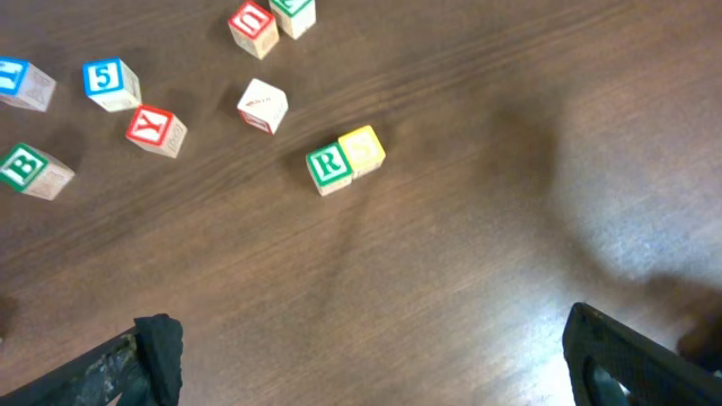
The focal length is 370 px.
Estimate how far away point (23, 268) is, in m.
0.294
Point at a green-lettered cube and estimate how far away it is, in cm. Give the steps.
Position in the image: (329, 167)
Endpoints: (312, 177), (346, 160)
Apparent span = √((346 − 312)² + (177 − 160)²) = 38 px
Real span ≈ 3.1 cm
Distance from the camera = focal length × real span ÷ apparent span = 370 × 3.1 ÷ 38 = 30.2 cm
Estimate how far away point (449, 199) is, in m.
0.334
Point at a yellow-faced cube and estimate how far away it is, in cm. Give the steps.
Position in the image: (359, 142)
Endpoints: (347, 158), (379, 143)
Apparent span = √((379 − 347)² + (158 − 143)²) = 35 px
Real span ≈ 2.9 cm
Distance from the camera = focal length × real span ÷ apparent span = 370 × 2.9 ÷ 35 = 30.7 cm
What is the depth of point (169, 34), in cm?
34.4
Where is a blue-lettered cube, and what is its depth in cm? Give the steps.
Position in the image: (108, 77)
Endpoints: (107, 60), (116, 111)
Apparent span = √((116 − 107)² + (111 − 60)²) = 52 px
Real span ≈ 4.2 cm
Distance from the camera = focal length × real span ÷ apparent span = 370 × 4.2 ÷ 52 = 29.9 cm
